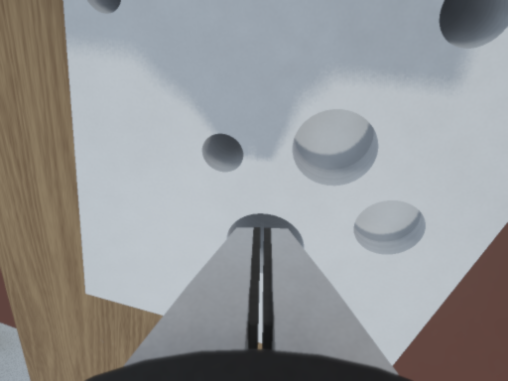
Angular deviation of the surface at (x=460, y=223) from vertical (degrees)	90
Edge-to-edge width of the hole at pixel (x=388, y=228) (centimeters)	2.2
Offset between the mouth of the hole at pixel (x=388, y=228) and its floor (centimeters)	0.7
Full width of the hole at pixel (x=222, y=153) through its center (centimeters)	1.3
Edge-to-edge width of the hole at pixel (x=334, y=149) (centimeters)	2.4
